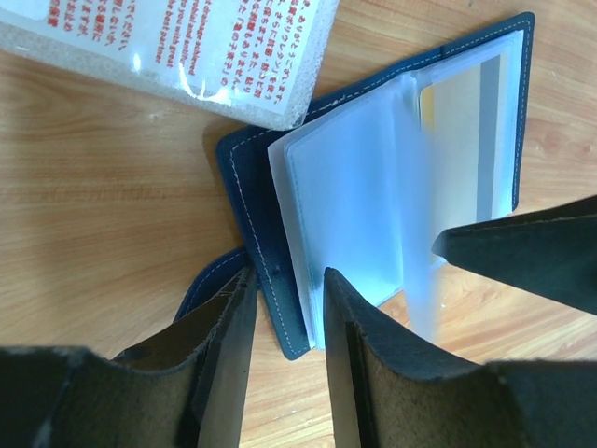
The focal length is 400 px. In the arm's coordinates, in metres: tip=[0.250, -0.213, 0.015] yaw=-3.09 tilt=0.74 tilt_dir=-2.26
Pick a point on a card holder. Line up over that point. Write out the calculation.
Card holder: pixel (243, 162)
Spot straight below the gripper: (281, 271)
Gap right in the picture ≈ -0.015 m
Gap up in the picture ≈ 0.043 m
Picture right, in the arm's axes = (cos(yaw), sin(yaw)) = (cos(-3.09), sin(-3.09)) = (-0.999, -0.052)
Picture up, in the arm's axes = (-sin(yaw), cos(yaw)) = (0.052, -0.999)
Move = gap right * picture right + gap up * picture up = -0.015 * (-0.999, -0.052) + 0.043 * (0.052, -0.999) = (0.017, -0.042) m
New position = tip + move = (0.250, -0.213) + (0.017, -0.042) = (0.267, -0.255) m
Distance to move = sqrt(0.017^2 + (-0.042)^2) = 0.045 m
Lined up before the move (within 0.02 m)? 0.045 >= 0.02, so no
